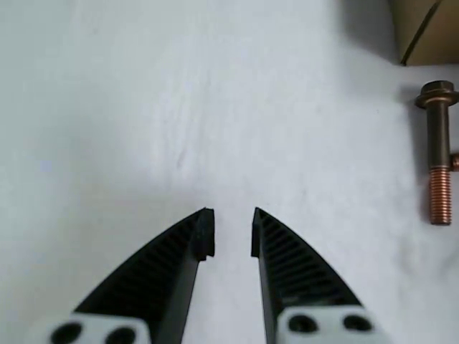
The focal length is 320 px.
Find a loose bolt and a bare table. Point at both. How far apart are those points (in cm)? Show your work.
Loose bolt: pixel (439, 158), depth ≈ 17.1 cm
Bare table: pixel (143, 107), depth ≈ 22.0 cm
Difference across the image ≈ 17.2 cm
Depth difference = 22.0 - 17.1 = 4.9 cm
Distance = √(difference across the image² + depth difference²) = √(17.2² + 4.9²) = 17.9 cm
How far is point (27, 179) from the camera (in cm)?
21.4
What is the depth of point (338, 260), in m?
0.170
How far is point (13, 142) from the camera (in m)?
0.225
